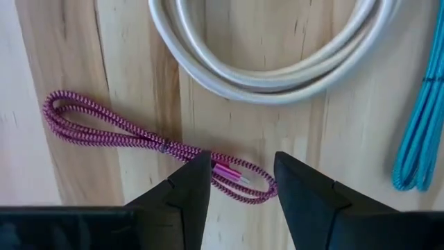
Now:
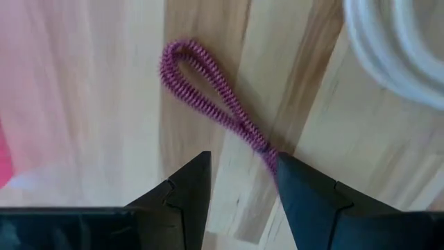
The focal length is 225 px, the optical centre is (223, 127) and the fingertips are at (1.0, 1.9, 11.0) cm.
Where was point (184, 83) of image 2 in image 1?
[73, 127]
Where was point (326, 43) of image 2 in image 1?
[172, 78]
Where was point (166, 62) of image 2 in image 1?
[49, 116]
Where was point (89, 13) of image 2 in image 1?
out of view
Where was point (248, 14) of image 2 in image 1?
[103, 64]
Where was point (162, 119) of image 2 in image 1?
[56, 166]
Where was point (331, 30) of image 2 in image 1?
[171, 68]
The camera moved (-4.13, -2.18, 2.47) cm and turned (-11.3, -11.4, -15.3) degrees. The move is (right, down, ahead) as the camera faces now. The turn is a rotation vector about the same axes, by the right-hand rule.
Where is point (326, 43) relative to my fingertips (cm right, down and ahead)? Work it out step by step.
In image 1: (172, 78)
Lens distortion: small
With the camera's turn undone = (172, 78) rotated by (11.3, 11.4, 15.3) degrees = (237, 24)
Parallax in x = 237 − 326 = -89 px
Pixels from centre = 237 − 223 = 14 px
Depth = (focal length × move right − pixels from centre × move ahead) / parallax = (225 × (-4.13) − 14 × 2.47) / (-89) = (-929.25 − 34.58) / (-89) = -963.83 / (-89) = 10.8 cm
Right of the camera = (x − centre x) × depth / focal length = (326 − 223) × 10.8 / 225 = 4.9 cm
Down from the camera = (y − centre y) × depth / focal length = (43 − 127) × 10.8 / 225 = -4.0 cm
From the fingertips = (right, down, depth) − fingertips = (4.9, -4.0, 10.8) − (1.0, 1.9, 11.0) = (3.9, -5.9, -0.2) cm
Between the fingers? no
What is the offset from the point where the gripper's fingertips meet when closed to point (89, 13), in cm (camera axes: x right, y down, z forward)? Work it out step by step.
In image 1: out of view, so can't triangulate
Depth by eye ≈ 12.2 cm
Right of the camera = (x − centre x) × depth / focal length = (89 − 223) × 12.2 / 225 = -7.3 cm
Down from the camera = (y − centre y) × depth / focal length = (13 − 127) × 12.2 / 225 = -6.2 cm
From the fingertips = (right, down, depth) − fingertips = (-7.3, -6.2, 12.2) − (1.0, 1.9, 11.0) = (-8.3, -8.1, 1.2) cm
Between the fingers? no
